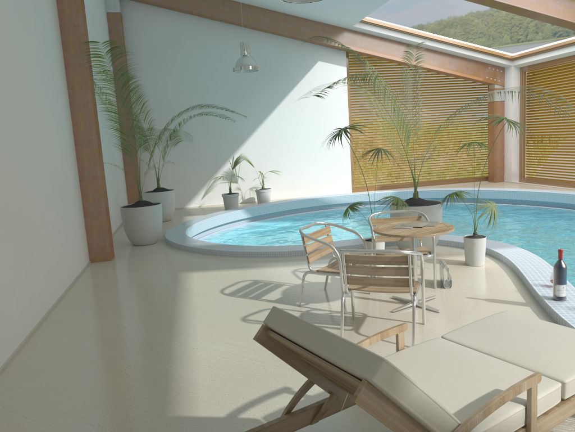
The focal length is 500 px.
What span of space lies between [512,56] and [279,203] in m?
7.13

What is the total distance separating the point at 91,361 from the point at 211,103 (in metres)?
9.33

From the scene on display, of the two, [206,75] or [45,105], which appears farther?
[206,75]

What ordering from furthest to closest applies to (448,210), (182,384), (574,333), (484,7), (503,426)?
1. (484,7)
2. (448,210)
3. (182,384)
4. (574,333)
5. (503,426)

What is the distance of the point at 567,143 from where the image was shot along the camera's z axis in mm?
11966

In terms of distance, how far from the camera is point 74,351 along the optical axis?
13.1 ft

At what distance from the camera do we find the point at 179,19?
11855mm

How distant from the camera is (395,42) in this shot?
1262 centimetres

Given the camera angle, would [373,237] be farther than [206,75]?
No

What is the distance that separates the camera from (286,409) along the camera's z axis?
90.2 inches

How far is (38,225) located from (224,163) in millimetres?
7778

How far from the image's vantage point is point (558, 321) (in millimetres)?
3888

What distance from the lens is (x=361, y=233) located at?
923 centimetres

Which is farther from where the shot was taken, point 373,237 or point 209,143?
point 209,143

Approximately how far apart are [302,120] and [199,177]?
3001 mm

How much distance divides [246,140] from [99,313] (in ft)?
27.0

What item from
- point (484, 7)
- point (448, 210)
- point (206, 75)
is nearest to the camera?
point (448, 210)

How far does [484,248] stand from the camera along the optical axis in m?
5.65

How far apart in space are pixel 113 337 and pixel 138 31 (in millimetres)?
9418

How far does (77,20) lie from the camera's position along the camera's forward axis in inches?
261

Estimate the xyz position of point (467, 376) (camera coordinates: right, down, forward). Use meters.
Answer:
(0.83, 0.74, 2.29)

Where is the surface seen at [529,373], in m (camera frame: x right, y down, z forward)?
(1.12, 0.73, 2.31)

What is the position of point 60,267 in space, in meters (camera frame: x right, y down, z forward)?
(-2.54, 0.58, 5.59)
